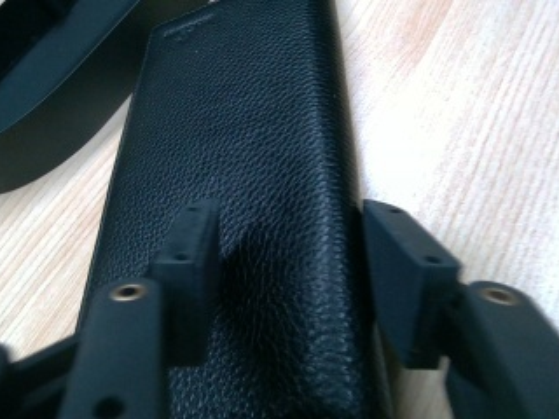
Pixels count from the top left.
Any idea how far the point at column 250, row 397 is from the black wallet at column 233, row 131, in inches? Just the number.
3
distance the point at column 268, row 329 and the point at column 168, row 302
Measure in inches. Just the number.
1
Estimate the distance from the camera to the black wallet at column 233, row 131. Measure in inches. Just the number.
5
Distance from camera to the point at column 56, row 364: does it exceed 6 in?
Nope
